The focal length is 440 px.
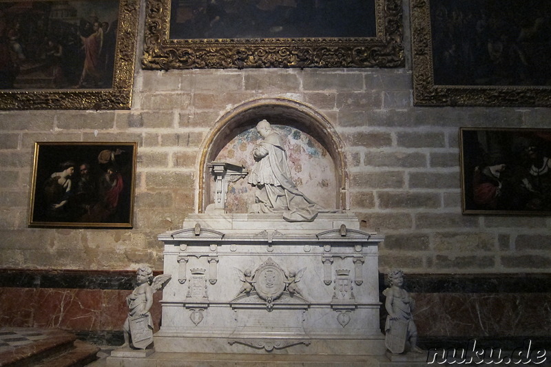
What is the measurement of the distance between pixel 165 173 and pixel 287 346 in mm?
2880

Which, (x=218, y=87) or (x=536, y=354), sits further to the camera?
(x=218, y=87)

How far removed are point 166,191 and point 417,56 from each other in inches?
157

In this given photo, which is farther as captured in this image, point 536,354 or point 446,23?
point 446,23

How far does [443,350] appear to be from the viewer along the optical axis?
5180 millimetres

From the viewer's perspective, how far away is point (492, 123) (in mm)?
6008

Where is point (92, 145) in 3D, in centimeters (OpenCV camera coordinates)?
(-257, -53, 613)

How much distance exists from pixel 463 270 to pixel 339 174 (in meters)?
2.06

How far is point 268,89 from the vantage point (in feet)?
20.4

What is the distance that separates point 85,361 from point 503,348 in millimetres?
5028

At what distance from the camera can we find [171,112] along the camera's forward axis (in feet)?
20.3

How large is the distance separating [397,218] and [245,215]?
211 cm

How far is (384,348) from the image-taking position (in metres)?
4.58

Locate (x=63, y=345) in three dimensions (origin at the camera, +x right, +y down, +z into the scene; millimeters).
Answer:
(-2404, 1837, 4945)

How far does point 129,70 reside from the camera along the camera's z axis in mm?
6289

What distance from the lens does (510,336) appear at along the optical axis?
18.0ft

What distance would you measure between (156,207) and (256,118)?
1.95 m

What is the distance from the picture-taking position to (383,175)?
595 centimetres

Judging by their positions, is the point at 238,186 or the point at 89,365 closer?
the point at 89,365

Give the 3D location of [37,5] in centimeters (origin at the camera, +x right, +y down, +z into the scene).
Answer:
(-360, -270, 659)

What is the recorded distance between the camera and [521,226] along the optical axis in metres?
5.79
